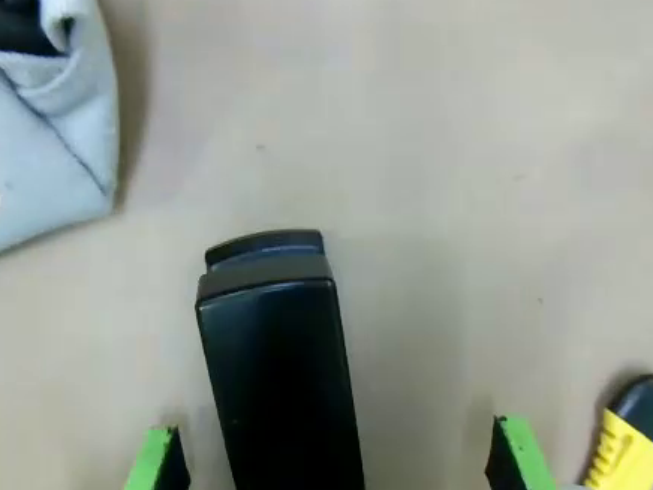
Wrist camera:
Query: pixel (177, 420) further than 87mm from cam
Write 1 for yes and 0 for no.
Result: 1
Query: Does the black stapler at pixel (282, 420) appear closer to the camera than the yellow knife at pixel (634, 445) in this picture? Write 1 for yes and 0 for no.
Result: 1
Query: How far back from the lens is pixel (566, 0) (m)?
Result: That's 0.160m.
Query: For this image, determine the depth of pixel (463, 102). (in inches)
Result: Roughly 6.2in from the viewpoint.
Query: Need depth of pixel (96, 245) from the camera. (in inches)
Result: Depth: 5.8in.
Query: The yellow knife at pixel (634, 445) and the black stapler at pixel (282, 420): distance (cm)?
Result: Somewhere around 12.0cm.
